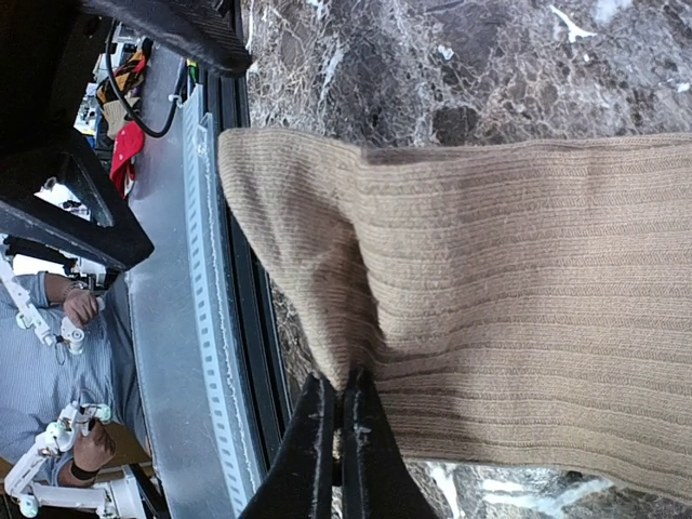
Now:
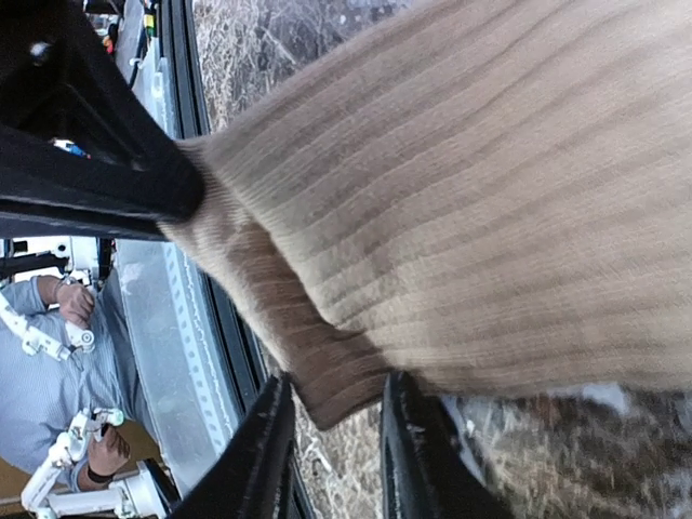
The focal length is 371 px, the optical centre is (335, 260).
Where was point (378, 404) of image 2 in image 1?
hidden
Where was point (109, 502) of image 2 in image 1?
[92, 501]
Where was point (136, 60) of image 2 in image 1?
[175, 96]
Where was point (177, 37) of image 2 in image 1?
[226, 96]
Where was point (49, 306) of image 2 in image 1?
[51, 303]
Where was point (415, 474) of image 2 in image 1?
on the gripper
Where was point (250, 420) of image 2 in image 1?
on the gripper
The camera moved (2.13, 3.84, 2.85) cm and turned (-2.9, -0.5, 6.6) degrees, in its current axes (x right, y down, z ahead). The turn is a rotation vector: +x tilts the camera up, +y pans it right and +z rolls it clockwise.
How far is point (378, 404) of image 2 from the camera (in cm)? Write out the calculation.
Same point in image 1: hidden, so can't triangulate
Estimated depth ~ 10.4 cm
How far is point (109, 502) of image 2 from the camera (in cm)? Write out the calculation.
Same point in image 1: (92, 501)
Lens distortion: too large to triangulate
Estimated depth ~ 64.9 cm
